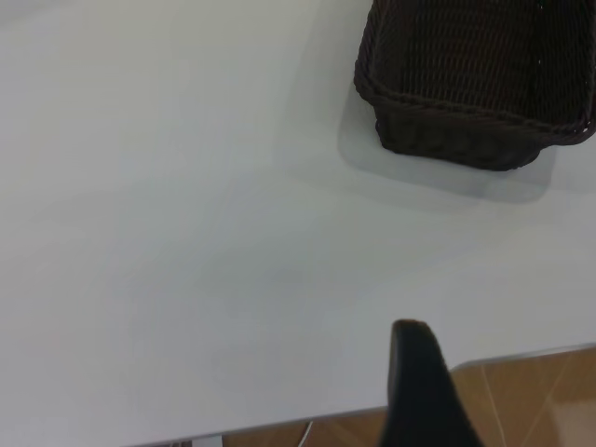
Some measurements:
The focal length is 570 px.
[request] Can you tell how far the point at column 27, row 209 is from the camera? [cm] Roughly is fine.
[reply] 53
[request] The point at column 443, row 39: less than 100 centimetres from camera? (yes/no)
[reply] yes
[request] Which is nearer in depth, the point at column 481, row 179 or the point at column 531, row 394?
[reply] point at column 481, row 179
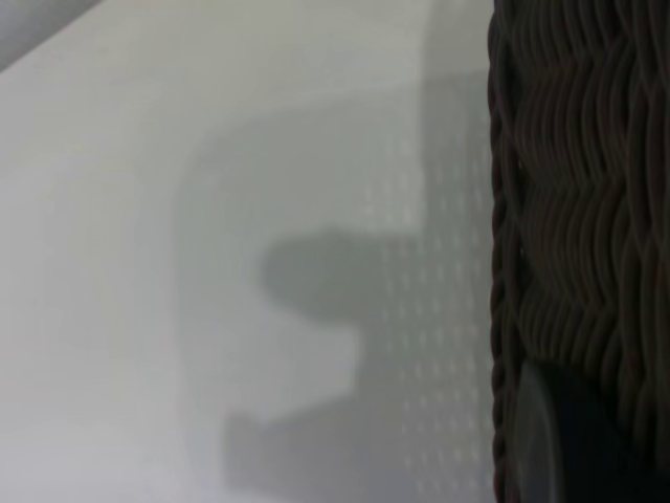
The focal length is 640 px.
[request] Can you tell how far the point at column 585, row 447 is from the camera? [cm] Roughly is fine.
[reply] 9
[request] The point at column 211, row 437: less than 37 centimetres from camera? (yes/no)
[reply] yes
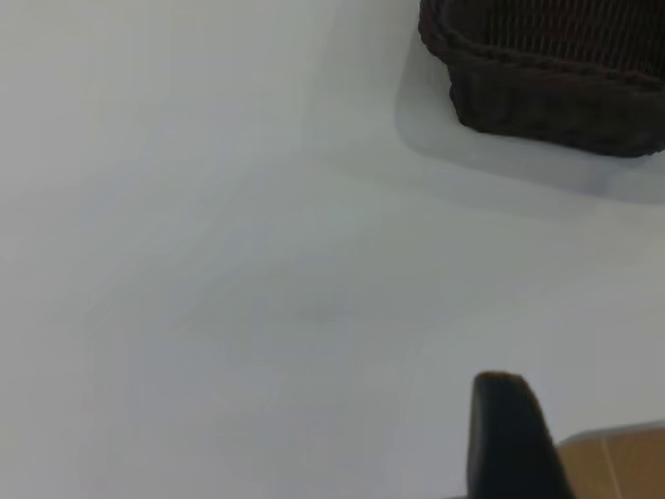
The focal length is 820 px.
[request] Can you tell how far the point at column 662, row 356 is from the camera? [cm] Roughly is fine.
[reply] 49
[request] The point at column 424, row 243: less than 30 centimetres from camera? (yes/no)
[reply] no
